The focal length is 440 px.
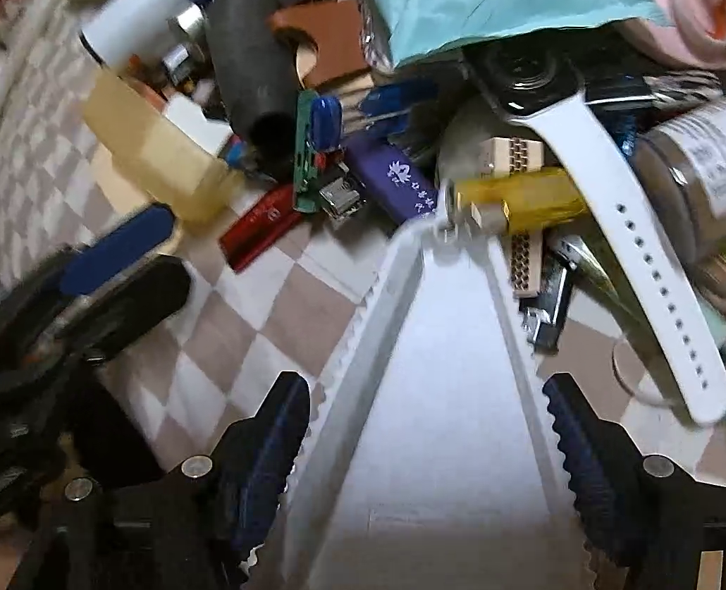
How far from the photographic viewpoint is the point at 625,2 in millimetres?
118

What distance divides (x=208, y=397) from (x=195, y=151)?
127 mm

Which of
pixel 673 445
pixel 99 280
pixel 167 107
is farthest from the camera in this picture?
pixel 167 107

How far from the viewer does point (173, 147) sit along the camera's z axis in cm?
21.0

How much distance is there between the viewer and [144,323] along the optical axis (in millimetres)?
132

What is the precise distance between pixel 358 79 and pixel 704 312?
0.177 m

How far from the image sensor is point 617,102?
0.452 feet

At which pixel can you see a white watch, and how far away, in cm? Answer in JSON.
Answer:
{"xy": [619, 207], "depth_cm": 12.9}

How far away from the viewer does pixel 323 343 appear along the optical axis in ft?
0.645

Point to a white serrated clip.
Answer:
(436, 390)

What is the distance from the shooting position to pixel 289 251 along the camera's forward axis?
0.214 meters

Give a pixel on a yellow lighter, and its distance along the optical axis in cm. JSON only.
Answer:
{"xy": [521, 204], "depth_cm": 13.7}

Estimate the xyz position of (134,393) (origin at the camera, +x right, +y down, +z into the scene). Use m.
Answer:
(-0.146, 0.063, 0.243)

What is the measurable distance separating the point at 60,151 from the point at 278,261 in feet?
0.928

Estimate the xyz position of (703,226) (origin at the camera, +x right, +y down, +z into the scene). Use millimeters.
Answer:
(108, -21, 107)

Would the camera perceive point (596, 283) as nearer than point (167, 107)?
Yes

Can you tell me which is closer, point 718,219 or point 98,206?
point 718,219

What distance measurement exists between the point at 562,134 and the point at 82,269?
0.672ft

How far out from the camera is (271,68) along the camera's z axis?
0.176 meters

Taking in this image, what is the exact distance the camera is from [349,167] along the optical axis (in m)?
0.174
